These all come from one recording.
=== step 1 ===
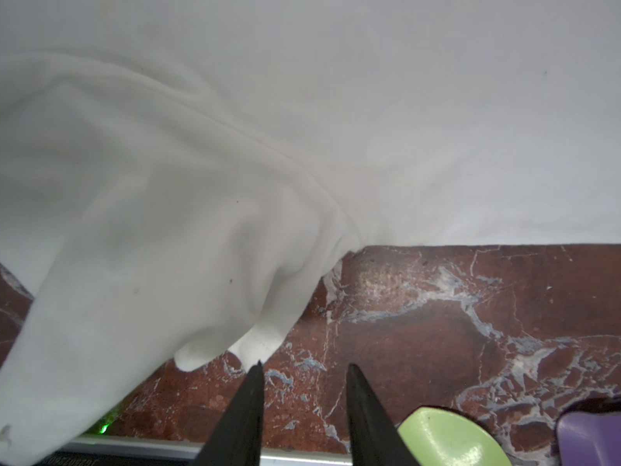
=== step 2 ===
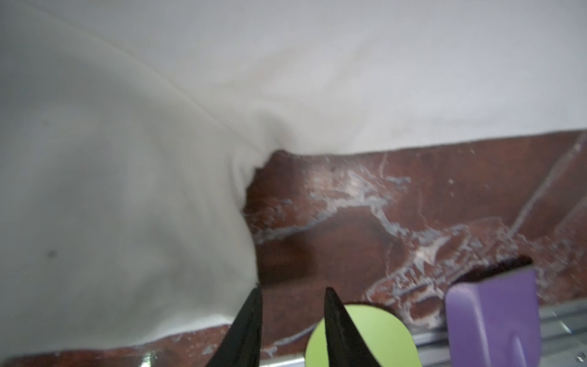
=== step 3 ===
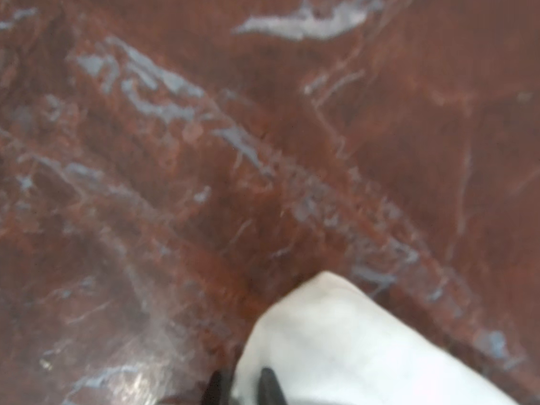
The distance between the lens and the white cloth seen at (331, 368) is 9.6 cm.
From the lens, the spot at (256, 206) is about 8.8 cm away.
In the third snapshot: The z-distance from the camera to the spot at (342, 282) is 9.3 cm.
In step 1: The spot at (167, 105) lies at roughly 11.1 cm from the camera.
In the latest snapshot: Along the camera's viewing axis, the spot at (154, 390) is 9.5 cm out.
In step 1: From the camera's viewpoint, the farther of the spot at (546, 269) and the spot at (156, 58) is the spot at (546, 269).
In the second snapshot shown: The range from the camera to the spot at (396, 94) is 8.0 cm.
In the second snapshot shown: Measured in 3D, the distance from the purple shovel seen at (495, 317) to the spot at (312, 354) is 11.7 cm.
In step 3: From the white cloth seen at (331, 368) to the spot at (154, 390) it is 5.4 cm.
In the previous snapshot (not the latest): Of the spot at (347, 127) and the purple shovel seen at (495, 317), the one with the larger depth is the purple shovel seen at (495, 317).
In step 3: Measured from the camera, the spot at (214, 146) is 8.5 cm away.
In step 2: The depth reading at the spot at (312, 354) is 13.0 cm.
